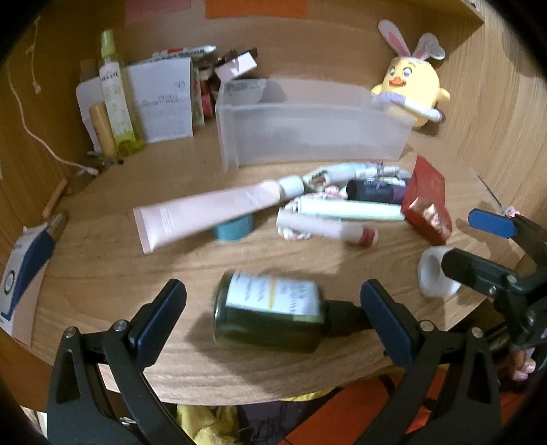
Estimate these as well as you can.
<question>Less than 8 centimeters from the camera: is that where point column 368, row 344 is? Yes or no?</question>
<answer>no</answer>
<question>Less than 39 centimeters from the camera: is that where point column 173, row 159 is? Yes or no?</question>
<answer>yes</answer>
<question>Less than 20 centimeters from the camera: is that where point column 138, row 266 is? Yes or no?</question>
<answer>yes</answer>
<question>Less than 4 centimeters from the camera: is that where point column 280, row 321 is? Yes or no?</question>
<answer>no</answer>
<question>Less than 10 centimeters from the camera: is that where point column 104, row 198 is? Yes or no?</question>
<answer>no</answer>
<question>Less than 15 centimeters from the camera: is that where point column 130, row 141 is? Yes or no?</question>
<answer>no</answer>
